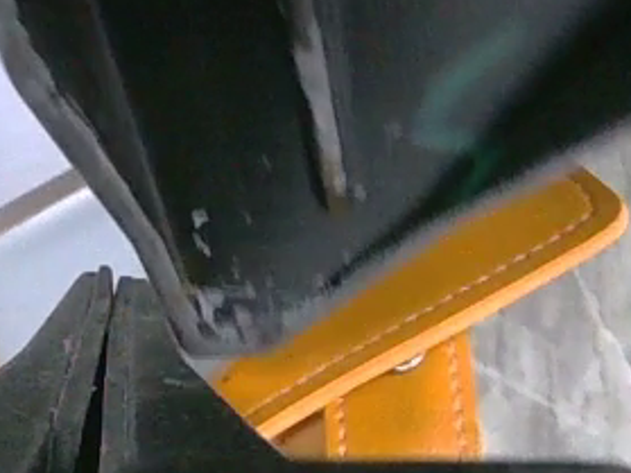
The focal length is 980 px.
Roughly how far is the spot at [243, 390] from the spot at [100, 159] in the actual scene, in centimeters? A rough figure will do. Say it as you would aloud.
six centimetres

For my depth test, please say which of the spot at [505, 419] and the spot at [100, 159] is the farther object.
the spot at [505, 419]

is the spot at [243, 390] further away than 30 centimetres from cam
no

what is distance of the spot at [557, 164] to the camera
I need it in centimeters. A rough figure will do. Say it as you would aloud.
ten centimetres

